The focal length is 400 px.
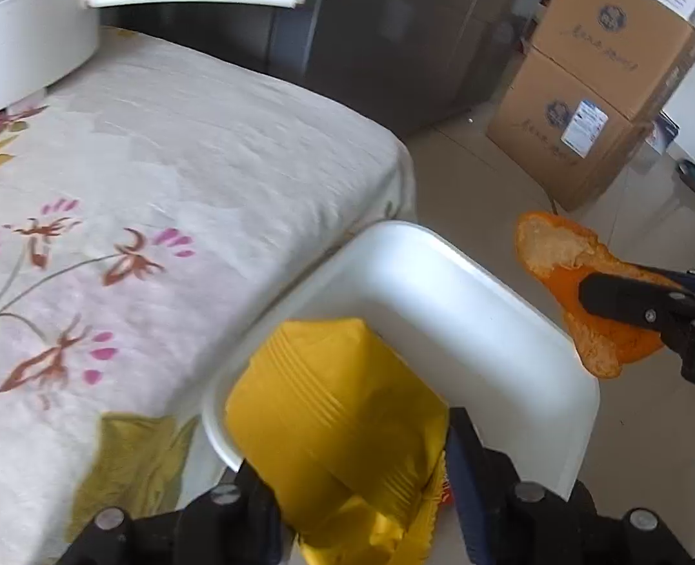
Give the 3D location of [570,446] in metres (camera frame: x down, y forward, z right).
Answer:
(0.111, 0.226, 0.154)

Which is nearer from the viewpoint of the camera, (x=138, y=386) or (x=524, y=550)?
(x=524, y=550)

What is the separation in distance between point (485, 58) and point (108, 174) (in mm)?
911

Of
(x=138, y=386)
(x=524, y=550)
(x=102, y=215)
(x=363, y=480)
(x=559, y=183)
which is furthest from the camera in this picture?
(x=559, y=183)

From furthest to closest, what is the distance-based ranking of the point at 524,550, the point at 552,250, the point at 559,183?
the point at 559,183, the point at 552,250, the point at 524,550

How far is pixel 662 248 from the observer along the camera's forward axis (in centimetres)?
97.3

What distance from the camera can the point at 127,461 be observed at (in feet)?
0.441

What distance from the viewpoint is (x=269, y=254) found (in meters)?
0.196

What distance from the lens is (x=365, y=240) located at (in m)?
0.284

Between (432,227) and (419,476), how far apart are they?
643 mm

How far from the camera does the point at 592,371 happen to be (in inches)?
6.03

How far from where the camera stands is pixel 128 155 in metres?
0.225

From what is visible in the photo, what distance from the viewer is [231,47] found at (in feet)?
1.585

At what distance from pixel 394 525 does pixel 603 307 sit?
12.1 centimetres

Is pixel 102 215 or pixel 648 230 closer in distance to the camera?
pixel 102 215

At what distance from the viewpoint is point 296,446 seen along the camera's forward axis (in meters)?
0.082

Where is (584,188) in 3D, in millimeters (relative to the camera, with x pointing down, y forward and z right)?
(-246, 839, 580)

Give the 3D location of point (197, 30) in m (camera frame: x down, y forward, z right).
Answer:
(-0.398, 0.497, -0.239)

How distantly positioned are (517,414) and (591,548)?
11.86 inches

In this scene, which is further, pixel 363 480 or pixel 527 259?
pixel 527 259

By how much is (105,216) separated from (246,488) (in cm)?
18.1

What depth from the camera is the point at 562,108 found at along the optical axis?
78.1cm

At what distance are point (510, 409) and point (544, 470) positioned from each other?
10.2 cm
